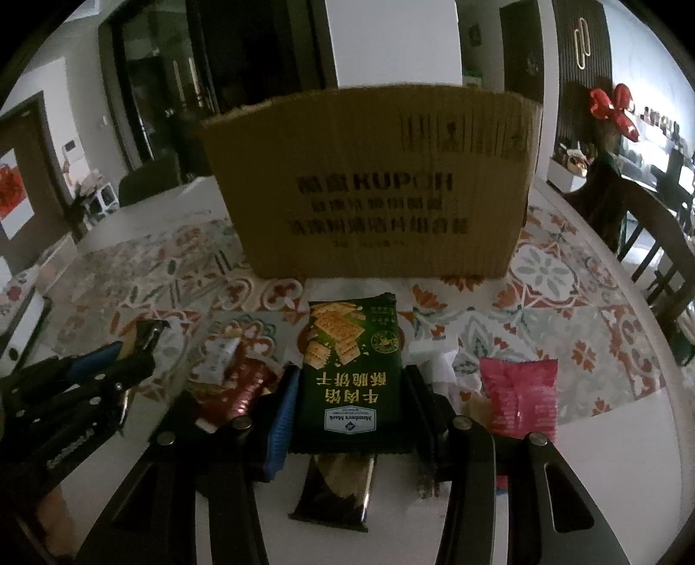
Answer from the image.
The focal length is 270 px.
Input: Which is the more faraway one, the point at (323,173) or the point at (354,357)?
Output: the point at (323,173)
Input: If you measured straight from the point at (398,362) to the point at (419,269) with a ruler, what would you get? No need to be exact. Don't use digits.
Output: twelve centimetres
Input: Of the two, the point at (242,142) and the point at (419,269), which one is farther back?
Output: the point at (419,269)
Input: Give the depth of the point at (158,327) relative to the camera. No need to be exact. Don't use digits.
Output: fifteen centimetres
